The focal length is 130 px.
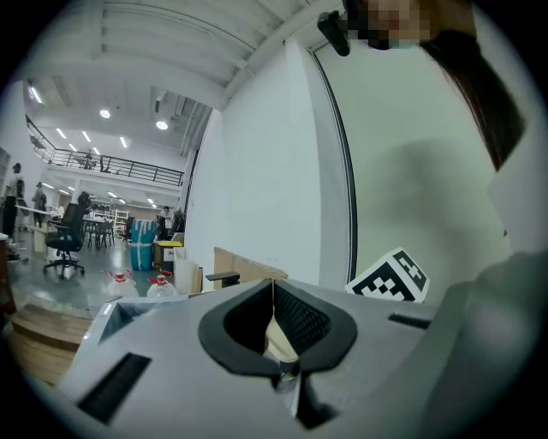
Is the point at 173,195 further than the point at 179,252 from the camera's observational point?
Yes

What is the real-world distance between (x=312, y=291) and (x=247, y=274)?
0.438 meters

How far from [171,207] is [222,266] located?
5.840 meters

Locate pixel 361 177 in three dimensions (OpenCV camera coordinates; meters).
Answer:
(0.337, -0.151, 0.421)

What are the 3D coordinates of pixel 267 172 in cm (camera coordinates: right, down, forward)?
(-2.0, -17.2, 47.7)

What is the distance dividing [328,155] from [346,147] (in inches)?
8.18

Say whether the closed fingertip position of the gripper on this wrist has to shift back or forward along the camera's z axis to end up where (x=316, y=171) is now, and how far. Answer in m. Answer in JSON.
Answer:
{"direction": "forward", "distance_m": 0.196}

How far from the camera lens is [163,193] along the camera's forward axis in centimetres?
455.1

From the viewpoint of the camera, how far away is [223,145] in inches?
39.82

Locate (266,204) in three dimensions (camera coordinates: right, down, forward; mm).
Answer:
(-22, -47, 457)

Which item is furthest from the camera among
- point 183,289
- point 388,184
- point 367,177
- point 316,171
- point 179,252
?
point 179,252

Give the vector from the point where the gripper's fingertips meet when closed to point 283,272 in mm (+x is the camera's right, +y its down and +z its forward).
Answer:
(23, 99, 233)

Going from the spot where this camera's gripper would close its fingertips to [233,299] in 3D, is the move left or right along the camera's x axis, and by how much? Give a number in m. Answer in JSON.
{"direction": "left", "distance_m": 0.033}

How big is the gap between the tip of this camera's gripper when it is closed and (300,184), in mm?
281

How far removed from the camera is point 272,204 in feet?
1.415

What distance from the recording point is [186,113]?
3.342 m

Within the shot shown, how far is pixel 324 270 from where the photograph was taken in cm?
28.7

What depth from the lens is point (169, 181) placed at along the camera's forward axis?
183.58 inches

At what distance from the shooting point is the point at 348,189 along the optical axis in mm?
451

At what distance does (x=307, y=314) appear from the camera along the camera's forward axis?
2.61 inches

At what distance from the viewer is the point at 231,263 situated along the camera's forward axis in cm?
58.5

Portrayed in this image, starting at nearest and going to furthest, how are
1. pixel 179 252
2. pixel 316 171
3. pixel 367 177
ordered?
pixel 316 171 < pixel 367 177 < pixel 179 252

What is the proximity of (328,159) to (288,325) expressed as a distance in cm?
40.4

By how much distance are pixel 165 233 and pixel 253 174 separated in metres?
4.517

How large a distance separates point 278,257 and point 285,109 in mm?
579

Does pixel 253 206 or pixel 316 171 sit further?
pixel 253 206

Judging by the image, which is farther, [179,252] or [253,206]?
[179,252]
